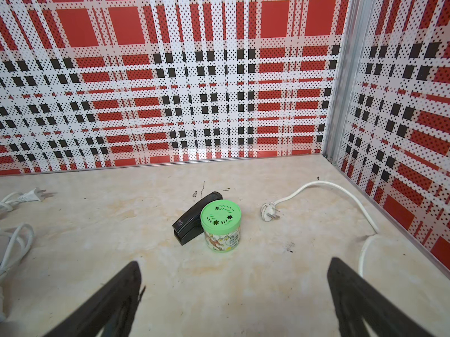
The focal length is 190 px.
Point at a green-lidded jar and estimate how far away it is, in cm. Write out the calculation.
Pixel: (221, 212)
Opposite edges: (202, 225), (239, 225)
Size in pixels = 239 − 202 = 37 px
Physical size ≈ 5.9 cm
Distance = focal length × physical size ÷ size in pixels = 190 × 5.9 ÷ 37 = 30.3 cm
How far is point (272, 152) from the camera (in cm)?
63.6
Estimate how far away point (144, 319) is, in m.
0.235
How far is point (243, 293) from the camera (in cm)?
25.6
